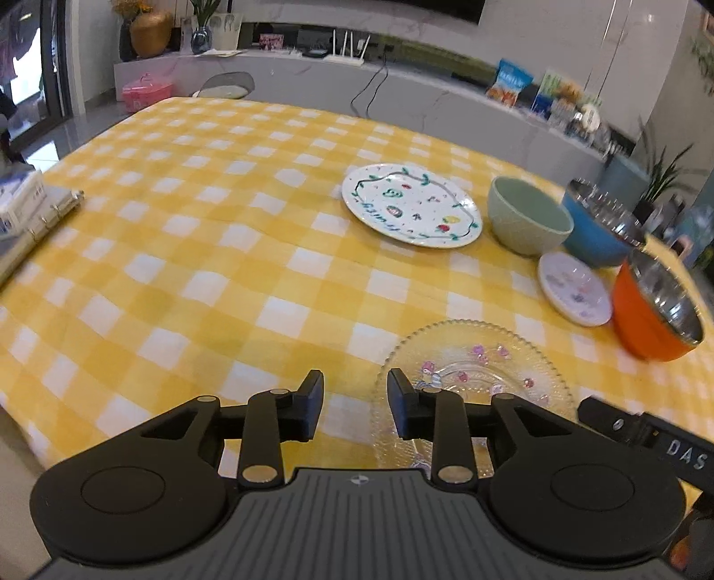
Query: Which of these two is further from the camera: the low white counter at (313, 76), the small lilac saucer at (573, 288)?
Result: The low white counter.
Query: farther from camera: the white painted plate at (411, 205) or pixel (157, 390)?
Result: The white painted plate at (411, 205).
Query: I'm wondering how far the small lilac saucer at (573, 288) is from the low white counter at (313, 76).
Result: 163cm.
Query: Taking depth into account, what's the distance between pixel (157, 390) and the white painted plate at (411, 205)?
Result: 28cm.
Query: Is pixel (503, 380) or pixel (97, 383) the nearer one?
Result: Pixel (97, 383).
